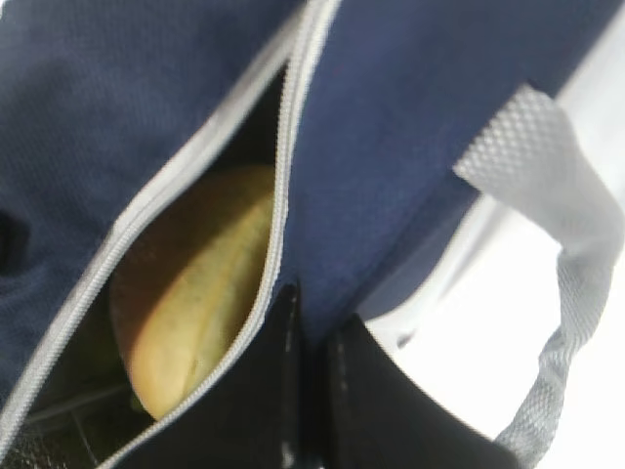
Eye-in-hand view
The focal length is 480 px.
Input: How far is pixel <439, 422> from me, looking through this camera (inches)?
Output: It's roughly 2.6 inches from the lens.
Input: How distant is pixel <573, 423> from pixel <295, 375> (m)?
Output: My estimate is 0.268 metres.
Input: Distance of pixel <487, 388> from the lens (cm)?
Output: Looks like 28.7 centimetres.
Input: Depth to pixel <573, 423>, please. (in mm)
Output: Pixel <573, 423> sits about 280 millimetres away.
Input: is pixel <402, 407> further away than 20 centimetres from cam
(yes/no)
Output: no
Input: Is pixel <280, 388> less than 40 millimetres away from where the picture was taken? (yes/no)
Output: no
